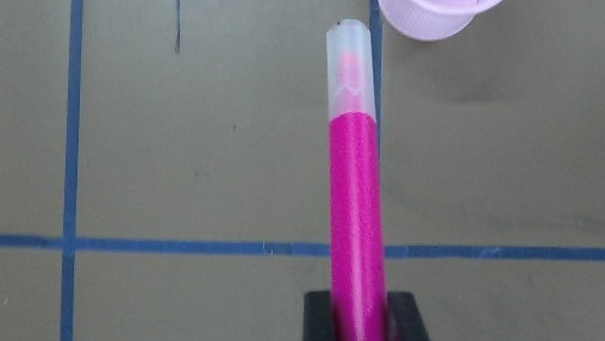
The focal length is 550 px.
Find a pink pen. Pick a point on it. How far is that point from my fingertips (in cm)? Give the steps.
Where the fingertips would meet: pixel (358, 327), depth: about 16.0 cm
Pink pen: pixel (359, 297), depth: about 14.6 cm
Forward = object depth - fingertip depth = 14.6 - 16.0 = -1.4 cm
Right of the fingertips: about -0.1 cm
Down from the fingertips: about -1.3 cm
Straight-line distance = sqrt(forward^2 + right^2 + down^2) = sqrt((-1.4)^2 + (-0.1)^2 + (-1.3)^2) = 1.9 cm
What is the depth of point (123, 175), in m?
0.44
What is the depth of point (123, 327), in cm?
43.4
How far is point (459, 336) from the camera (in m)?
0.42
